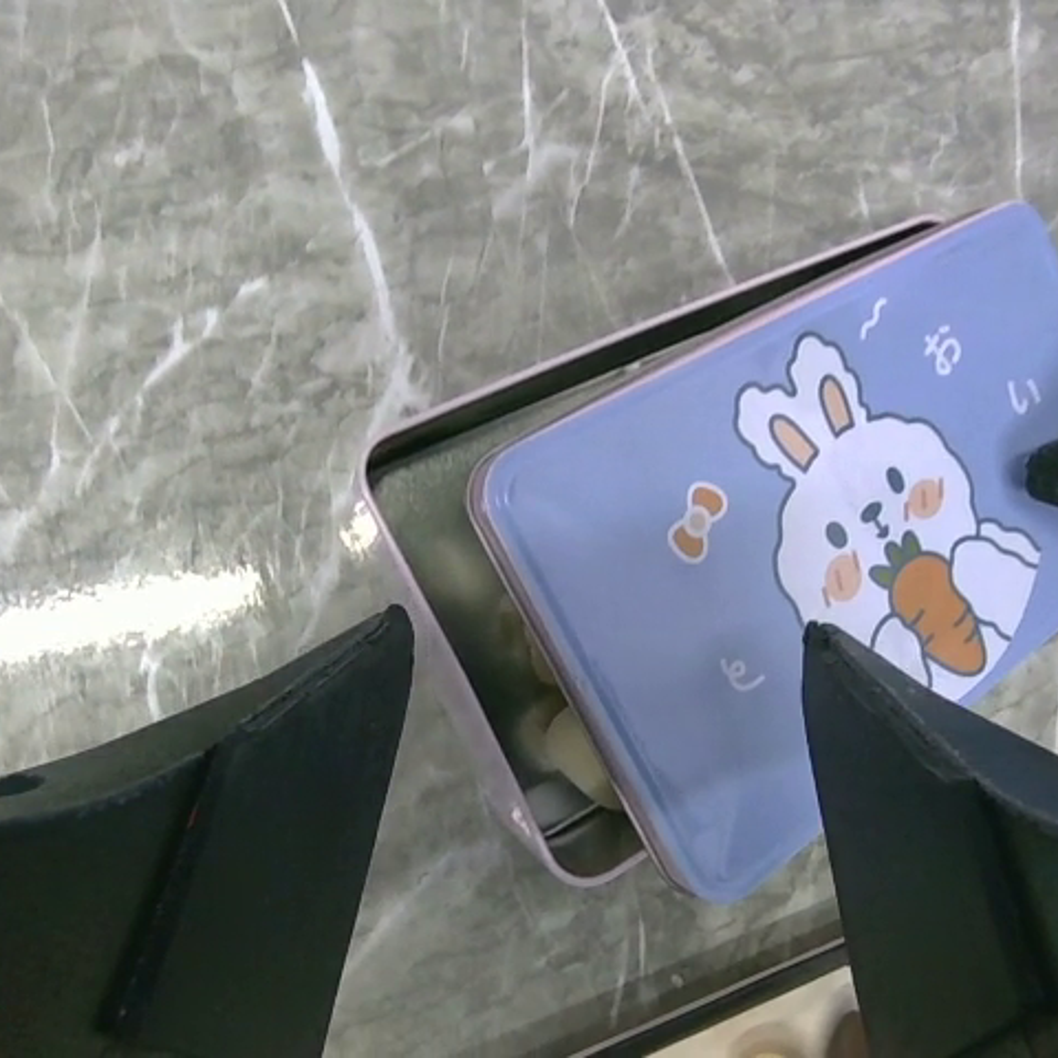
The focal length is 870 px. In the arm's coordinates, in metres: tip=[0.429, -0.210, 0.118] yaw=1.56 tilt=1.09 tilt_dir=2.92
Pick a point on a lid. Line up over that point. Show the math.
Lid: at (821, 468)
Where the gripper would land: (547, 643)
Error right in the image ~ 0.069 m
Error up in the image ~ 0.045 m
Image right, in the arm's axes = (cos(yaw), sin(yaw)) = (cos(1.56), sin(1.56)) = (0.011, 1.000)
Image up, in the arm's axes = (-sin(yaw), cos(yaw)) = (-1.000, 0.011)
Move = error right * image right + error up * image up = 0.069 * (0.011, 1.000) + 0.045 * (-1.000, 0.011) = (-0.044, 0.069) m
New position = tip + move = (0.429, -0.210) + (-0.044, 0.069) = (0.385, -0.141) m
Length of the move = sqrt((-0.044)**2 + 0.069**2) = 0.082 m
Lined up before the move (within 0.02 m)? 0.082 >= 0.02, so no
